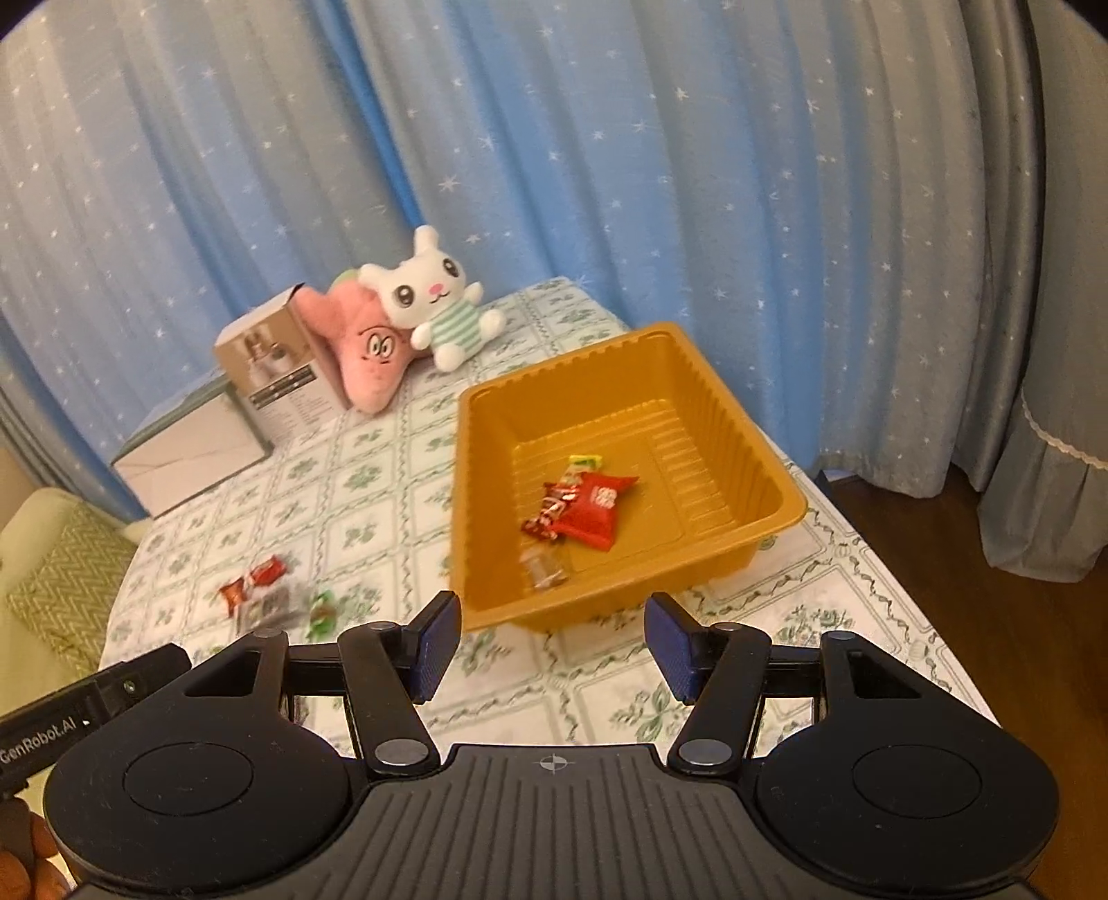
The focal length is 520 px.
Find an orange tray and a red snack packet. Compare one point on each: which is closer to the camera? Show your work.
Orange tray: at (640, 398), depth ~ 48.4 cm
Red snack packet: at (586, 520), depth ~ 38.0 cm
Depths: 38.0 < 48.4
Closer to the camera: red snack packet
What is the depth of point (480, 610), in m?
0.303
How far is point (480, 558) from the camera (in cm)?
33.9
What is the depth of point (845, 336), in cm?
96.4
